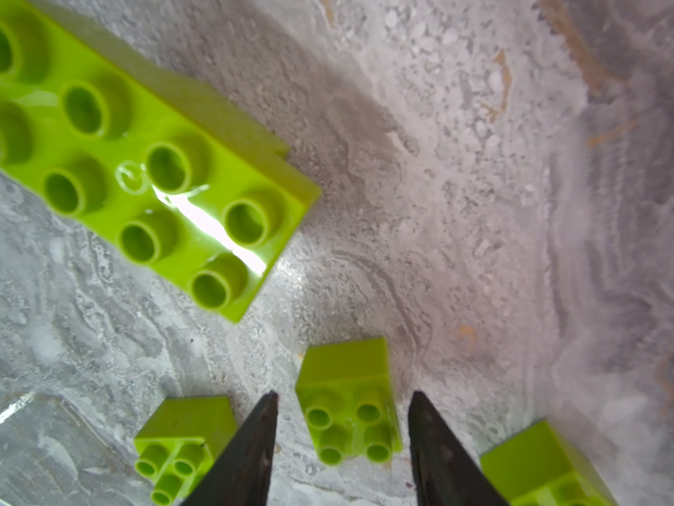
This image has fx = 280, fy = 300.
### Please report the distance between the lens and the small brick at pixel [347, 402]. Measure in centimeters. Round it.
10 centimeters

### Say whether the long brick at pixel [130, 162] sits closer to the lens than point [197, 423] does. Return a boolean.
true

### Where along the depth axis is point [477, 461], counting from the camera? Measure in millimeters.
124 millimeters

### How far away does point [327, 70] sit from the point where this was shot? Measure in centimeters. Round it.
8 centimeters

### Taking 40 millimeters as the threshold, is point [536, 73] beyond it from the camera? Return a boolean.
true

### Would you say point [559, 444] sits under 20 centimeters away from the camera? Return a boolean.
true

